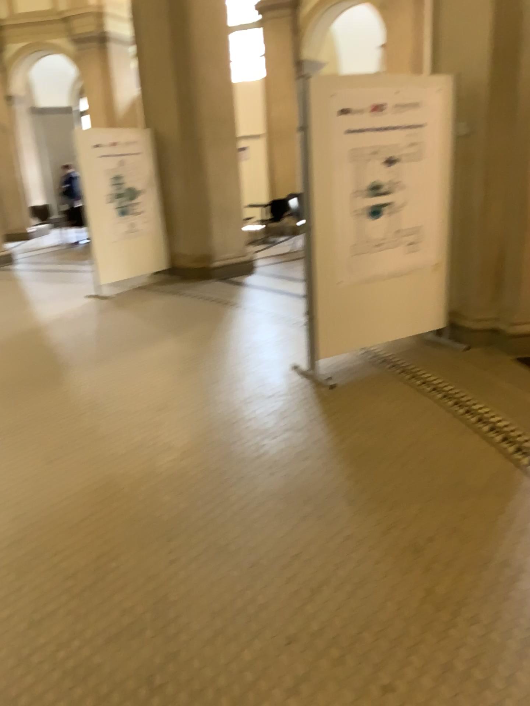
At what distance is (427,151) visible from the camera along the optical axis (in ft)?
13.5

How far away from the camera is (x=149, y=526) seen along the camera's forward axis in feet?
8.34

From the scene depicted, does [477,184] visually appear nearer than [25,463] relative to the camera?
No

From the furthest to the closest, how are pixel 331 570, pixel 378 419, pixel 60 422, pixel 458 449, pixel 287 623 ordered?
1. pixel 60 422
2. pixel 378 419
3. pixel 458 449
4. pixel 331 570
5. pixel 287 623

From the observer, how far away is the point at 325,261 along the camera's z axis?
3.87 m

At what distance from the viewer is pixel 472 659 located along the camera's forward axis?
70.4 inches

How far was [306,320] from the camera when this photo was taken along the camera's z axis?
13.4 feet

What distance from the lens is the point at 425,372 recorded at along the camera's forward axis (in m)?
4.11

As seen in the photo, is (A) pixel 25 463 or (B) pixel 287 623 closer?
(B) pixel 287 623

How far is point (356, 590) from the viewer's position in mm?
2096

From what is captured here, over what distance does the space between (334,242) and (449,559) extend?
2.25m

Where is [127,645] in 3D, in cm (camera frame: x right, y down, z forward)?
(-46, 97, 192)

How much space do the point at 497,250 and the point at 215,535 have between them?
3024mm

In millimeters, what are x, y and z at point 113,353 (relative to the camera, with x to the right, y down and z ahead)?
(-1274, 17, 4863)

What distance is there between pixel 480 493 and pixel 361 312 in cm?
181

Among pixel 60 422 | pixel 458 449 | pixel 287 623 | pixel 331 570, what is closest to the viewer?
pixel 287 623

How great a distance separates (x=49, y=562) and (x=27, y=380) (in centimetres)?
230

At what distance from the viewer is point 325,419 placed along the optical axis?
3486mm

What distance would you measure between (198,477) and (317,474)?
59 cm

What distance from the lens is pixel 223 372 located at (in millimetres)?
4348

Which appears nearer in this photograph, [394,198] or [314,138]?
[314,138]

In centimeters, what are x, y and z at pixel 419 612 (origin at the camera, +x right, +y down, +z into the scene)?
(52, 89, 198)

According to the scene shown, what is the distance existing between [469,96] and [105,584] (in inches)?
152
